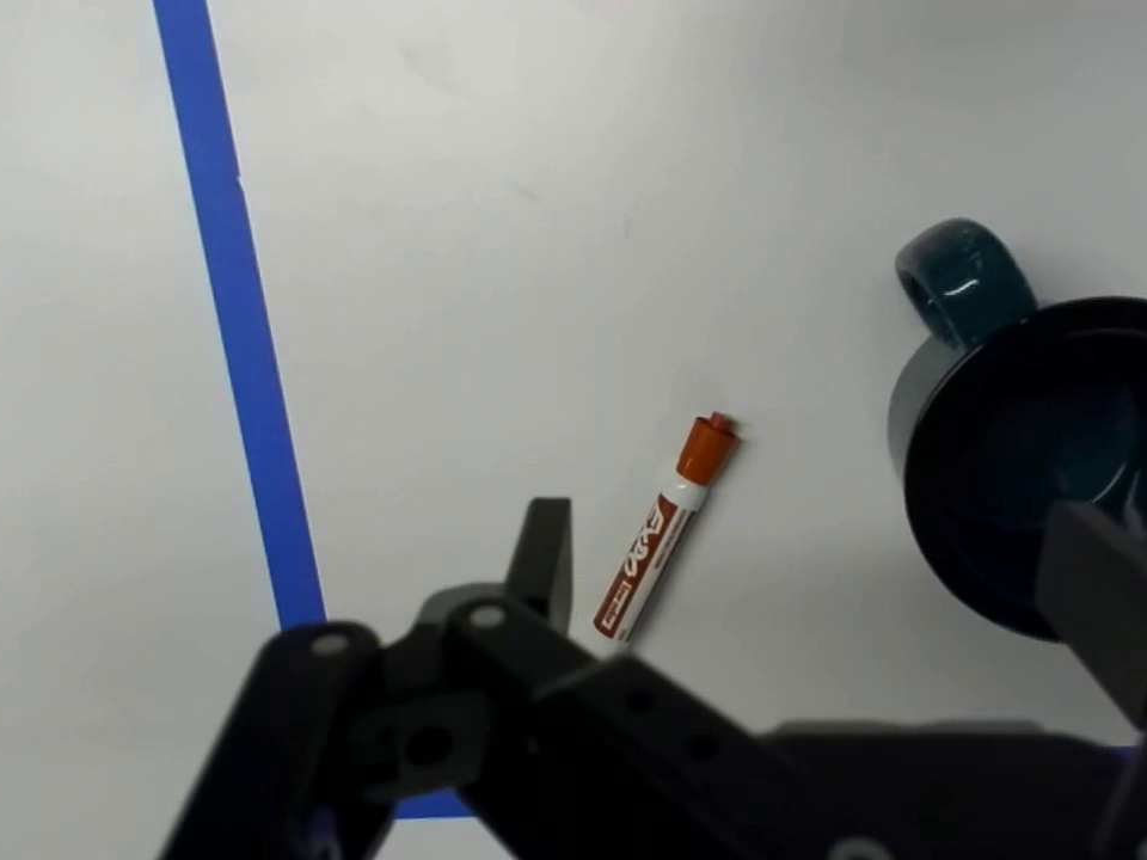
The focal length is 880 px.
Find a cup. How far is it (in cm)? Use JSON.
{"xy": [1065, 407], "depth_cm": 31.9}
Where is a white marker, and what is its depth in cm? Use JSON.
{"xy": [657, 533], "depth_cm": 35.6}
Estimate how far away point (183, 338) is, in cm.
39.0
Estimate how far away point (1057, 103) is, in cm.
31.6
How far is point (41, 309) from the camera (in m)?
0.398
